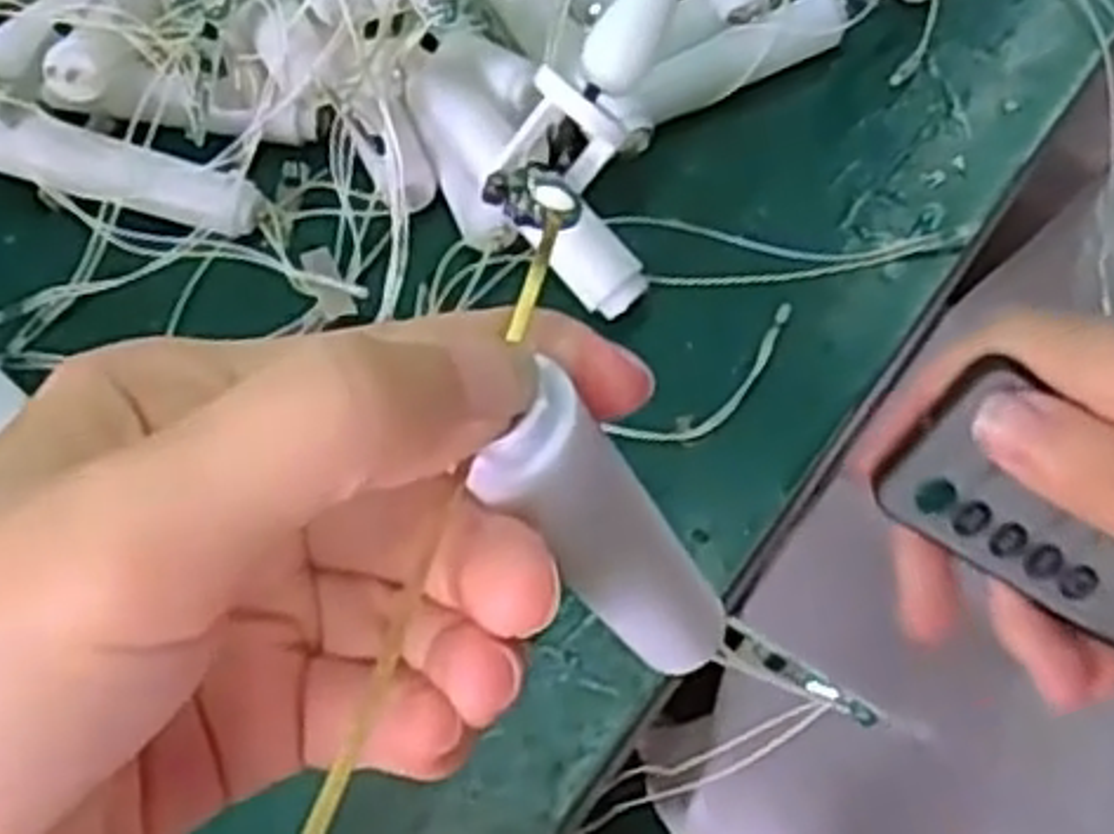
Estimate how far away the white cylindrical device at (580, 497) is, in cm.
20.6
